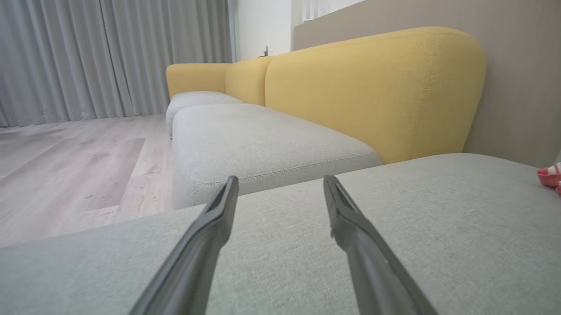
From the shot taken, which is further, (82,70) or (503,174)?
(82,70)

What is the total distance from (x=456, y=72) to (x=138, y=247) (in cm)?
77.3

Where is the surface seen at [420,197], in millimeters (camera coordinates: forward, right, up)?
(282, 187, -42)

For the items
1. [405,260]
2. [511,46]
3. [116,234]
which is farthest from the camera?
[511,46]

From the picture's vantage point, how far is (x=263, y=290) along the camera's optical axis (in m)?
0.16

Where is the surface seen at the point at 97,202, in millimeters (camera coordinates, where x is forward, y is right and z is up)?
(958, -843, -166)

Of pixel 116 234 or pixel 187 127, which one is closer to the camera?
pixel 116 234

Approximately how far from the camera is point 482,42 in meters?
0.64

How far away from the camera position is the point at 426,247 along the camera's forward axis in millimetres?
194

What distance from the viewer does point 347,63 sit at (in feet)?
2.53

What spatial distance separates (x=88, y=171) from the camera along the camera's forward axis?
126.4 centimetres

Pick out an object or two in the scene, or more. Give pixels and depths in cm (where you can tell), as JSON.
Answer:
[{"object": "yellow backrest", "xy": [372, 92], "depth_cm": 68.5}, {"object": "garment", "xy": [550, 176]}]

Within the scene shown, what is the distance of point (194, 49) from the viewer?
3.04m

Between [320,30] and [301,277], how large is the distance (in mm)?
1525

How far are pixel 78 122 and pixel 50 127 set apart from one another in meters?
0.29

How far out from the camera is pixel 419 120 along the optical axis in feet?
1.93

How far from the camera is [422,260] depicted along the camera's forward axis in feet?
0.59

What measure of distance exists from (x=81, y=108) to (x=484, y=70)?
3840 mm
